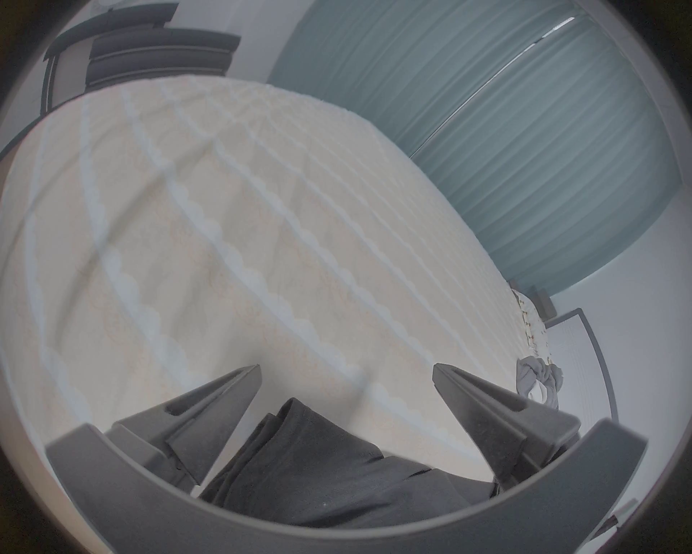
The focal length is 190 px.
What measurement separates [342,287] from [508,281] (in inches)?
71.91

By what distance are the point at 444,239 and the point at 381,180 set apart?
0.242 m

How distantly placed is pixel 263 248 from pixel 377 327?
0.133 m

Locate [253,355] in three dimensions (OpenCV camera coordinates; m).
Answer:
(-0.062, 0.052, 0.112)

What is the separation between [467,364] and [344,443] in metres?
0.257

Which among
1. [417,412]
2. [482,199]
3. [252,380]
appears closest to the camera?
[252,380]

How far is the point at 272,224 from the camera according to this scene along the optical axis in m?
0.172

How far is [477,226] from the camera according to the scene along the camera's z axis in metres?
1.238

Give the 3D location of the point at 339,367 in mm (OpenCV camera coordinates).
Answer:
(-5, 74, 144)

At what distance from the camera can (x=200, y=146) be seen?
0.155m

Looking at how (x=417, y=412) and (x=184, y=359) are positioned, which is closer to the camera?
(x=184, y=359)

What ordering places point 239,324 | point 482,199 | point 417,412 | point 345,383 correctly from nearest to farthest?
point 239,324 < point 345,383 < point 417,412 < point 482,199

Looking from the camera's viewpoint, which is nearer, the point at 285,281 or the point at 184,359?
the point at 184,359

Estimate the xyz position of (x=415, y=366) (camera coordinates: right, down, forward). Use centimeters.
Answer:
(8.0, 10.1, 19.2)

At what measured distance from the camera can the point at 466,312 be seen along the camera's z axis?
0.343 m

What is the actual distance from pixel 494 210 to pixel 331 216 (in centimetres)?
148.9

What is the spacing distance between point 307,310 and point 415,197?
50.4cm

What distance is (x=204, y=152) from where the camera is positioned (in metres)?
0.157

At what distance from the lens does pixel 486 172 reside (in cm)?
101.5

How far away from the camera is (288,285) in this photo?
153 mm

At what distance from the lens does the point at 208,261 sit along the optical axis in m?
0.121

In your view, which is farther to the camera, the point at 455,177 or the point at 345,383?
the point at 455,177

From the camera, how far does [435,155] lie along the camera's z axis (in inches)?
44.23
